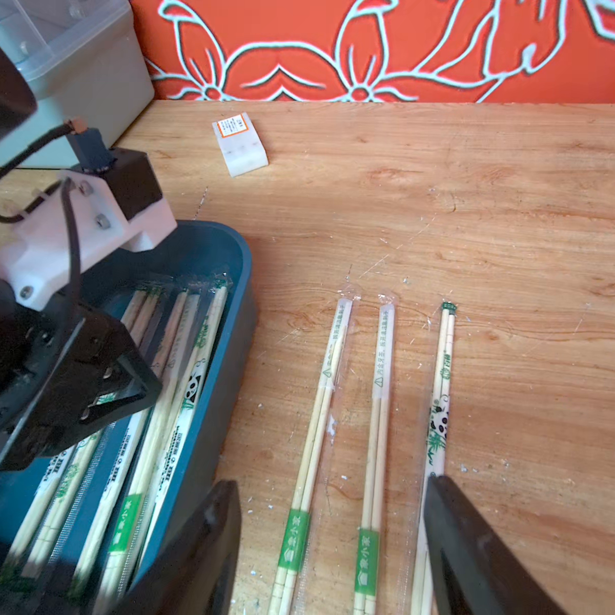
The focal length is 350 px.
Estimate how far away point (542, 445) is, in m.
0.219
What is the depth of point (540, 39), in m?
0.414
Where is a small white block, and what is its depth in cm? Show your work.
Pixel: (238, 139)
Opposite edges: (221, 151), (258, 136)
Apparent size = √((258 - 221)² + (151 - 136)²) = 40 px
Physical size ≈ 4.7 cm
Depth = focal length · physical size / apparent size = 350 · 4.7 / 40 = 41.1 cm
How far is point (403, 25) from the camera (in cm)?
43.5
